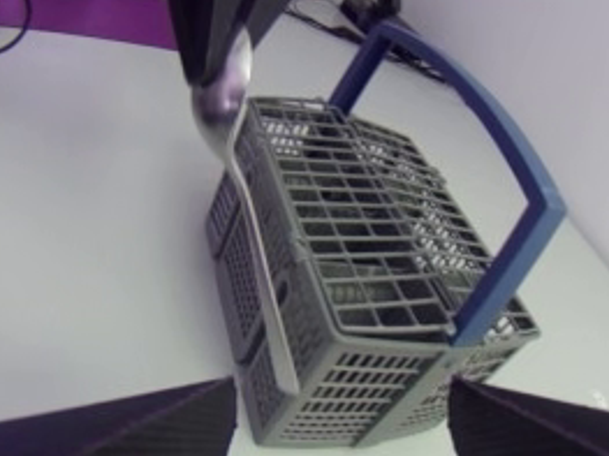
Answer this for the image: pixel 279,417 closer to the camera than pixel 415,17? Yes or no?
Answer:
yes
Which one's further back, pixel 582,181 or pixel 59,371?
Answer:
pixel 582,181
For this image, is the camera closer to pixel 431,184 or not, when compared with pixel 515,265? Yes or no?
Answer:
no
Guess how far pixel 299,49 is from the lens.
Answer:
about 35 inches
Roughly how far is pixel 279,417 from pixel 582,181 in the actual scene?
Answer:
about 29 inches
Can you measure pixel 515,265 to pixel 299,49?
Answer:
about 30 inches
